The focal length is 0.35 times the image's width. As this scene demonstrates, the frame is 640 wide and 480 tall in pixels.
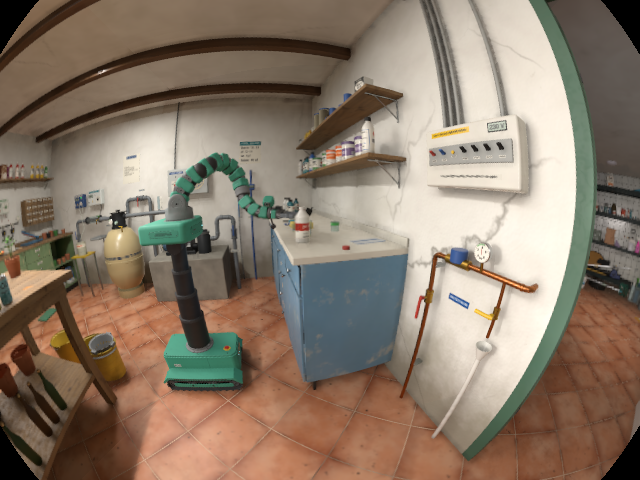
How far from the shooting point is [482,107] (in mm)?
567

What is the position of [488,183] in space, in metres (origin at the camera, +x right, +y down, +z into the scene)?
(0.542, -0.182, 0.558)

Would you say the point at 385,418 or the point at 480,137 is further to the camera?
the point at 385,418

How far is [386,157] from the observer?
103.6 centimetres

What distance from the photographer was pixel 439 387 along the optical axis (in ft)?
2.756

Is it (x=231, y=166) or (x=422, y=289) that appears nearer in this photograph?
(x=422, y=289)

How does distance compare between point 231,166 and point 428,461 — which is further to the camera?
point 231,166

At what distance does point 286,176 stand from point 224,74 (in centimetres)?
153.4

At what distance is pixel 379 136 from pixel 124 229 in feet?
9.551

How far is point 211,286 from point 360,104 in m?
2.257

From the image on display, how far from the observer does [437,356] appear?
2.915 feet

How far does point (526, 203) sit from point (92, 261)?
4545 mm

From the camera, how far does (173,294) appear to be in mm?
2128

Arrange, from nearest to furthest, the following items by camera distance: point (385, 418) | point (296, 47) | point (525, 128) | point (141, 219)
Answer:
point (525, 128) < point (385, 418) < point (296, 47) < point (141, 219)

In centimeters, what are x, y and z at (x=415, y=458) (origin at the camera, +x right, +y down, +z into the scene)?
(45.9, 105.0, 62.7)

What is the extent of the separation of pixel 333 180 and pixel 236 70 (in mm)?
1589

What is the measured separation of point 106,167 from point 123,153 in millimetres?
364

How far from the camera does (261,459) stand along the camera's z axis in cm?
66.4

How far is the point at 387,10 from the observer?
0.864 metres

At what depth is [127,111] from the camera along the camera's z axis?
189.1cm

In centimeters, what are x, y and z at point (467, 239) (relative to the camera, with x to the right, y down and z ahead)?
(58.2, -0.2, 74.7)

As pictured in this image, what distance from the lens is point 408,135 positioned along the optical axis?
1.024 meters

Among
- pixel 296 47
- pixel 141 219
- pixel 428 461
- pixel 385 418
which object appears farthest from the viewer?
pixel 141 219
